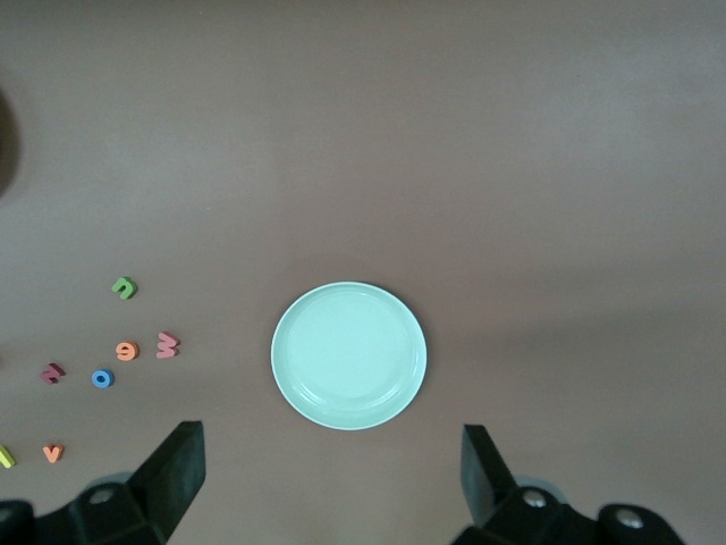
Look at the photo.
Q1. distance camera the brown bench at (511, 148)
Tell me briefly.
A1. I'd estimate 0.533m.

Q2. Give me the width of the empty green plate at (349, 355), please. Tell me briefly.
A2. It's about 0.199m across.

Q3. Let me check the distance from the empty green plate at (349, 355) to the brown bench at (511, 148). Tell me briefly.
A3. I get 0.330m.

